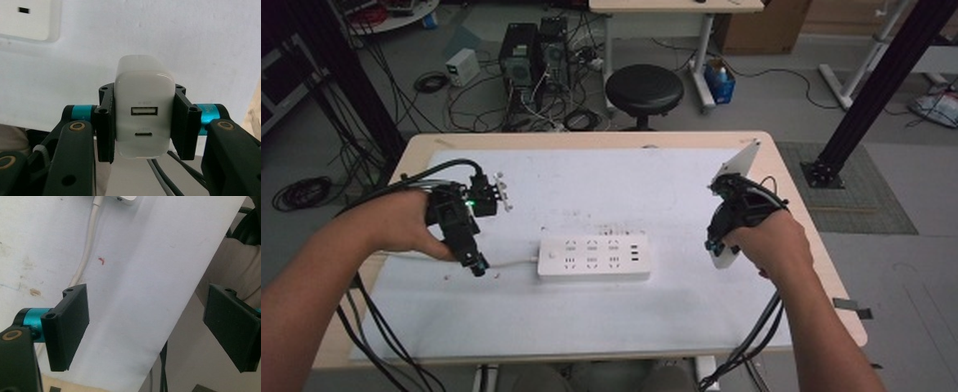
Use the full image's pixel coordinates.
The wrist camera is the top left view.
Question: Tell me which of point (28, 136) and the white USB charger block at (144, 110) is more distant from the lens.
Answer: point (28, 136)

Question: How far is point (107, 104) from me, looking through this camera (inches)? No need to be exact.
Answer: approx. 3 in

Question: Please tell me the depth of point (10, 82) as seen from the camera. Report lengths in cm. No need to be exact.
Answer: approx. 24 cm

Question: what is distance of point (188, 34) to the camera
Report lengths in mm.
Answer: approx. 227 mm

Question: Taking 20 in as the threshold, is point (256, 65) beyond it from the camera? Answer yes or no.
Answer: no

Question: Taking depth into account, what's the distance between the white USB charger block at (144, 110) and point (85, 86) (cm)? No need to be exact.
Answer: approx. 17 cm

